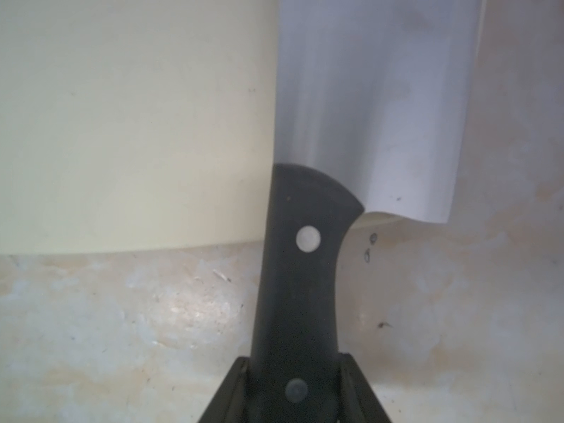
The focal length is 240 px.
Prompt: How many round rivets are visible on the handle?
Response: Two round rivets are visible on the handle.

Prompt: How long would a straight line from the thin cream plastic cutting board at 102,128 to the marbled beige desk at 102,330 be, in centimetres?
Response: I get 8.0 cm.

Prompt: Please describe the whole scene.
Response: A cleaver-like knife with a shiny metal blade and a dark riveted handle rests partly over a flat cream board. The surface beneath is beige with a marbled pattern and a few small dark specks. Dark gripper fingers are positioned on either side of the handle at the bottom of the view.

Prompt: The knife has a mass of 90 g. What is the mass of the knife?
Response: The mass of the knife is 90 g.

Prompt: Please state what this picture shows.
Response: The picture shows a broad-bladed knife with a dark handle lying partly over a cream board on a marbled beige surface, with the gripper at the bottom edge.

Prompt: Range to the marbled beige desk at 102,330, in centimetres?
Response: Somewhere near 10.6 cm.

